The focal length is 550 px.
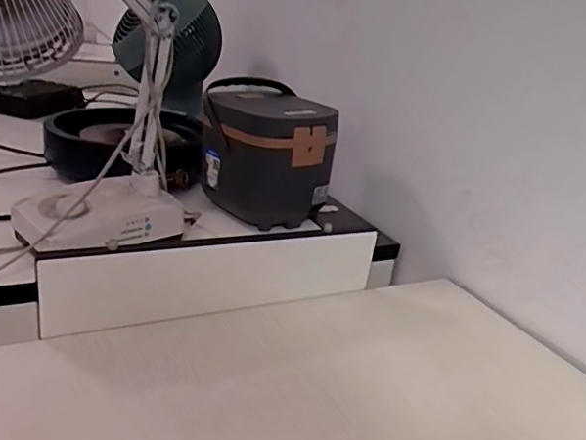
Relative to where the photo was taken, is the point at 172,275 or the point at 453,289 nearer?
the point at 172,275

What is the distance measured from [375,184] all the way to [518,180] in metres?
0.281

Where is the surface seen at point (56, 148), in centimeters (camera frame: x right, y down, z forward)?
(-43.6, -13.2, 101.1)

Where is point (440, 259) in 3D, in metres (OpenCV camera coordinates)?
(0.227, 0.061, 0.845)

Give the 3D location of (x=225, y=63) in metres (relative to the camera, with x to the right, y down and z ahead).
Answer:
(-0.171, -0.398, 1.393)

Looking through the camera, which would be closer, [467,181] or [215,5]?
[467,181]

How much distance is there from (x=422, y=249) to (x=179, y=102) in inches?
29.20

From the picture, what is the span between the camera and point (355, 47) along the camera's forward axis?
1.045 m

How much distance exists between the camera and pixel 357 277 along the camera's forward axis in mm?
706

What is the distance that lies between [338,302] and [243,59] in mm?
928

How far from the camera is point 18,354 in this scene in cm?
52.6

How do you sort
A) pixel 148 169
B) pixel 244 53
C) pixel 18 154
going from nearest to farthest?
1. pixel 148 169
2. pixel 18 154
3. pixel 244 53

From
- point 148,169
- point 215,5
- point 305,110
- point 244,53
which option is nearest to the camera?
point 148,169

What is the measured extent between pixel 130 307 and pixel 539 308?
50.4 cm

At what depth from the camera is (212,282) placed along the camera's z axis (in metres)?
0.619

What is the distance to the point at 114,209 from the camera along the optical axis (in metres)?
0.708

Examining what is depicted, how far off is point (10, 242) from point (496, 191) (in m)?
0.650

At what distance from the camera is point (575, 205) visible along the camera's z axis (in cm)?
69.9

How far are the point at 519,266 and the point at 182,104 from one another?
2.973 ft

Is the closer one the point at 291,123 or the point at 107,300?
the point at 107,300

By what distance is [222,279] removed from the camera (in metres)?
0.623

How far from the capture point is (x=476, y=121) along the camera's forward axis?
0.759 m

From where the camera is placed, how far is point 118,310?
23.03 inches
